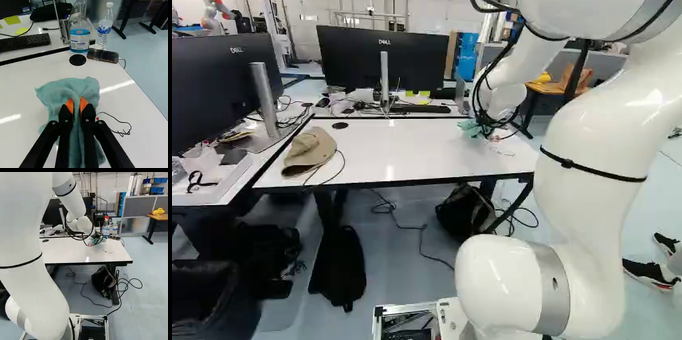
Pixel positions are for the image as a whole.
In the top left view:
1. Report the longest visible dimension of the phone @ column 103, row 56.
[a] 26 cm
[b] 16 cm
b
2. What's the range from the camera to the spray bottle @ column 79, row 39?
[a] 21 cm
[b] 41 cm
b
3. What's the distance from my viewpoint to the phone @ column 103, row 56?
[a] 44 cm
[b] 66 cm
a
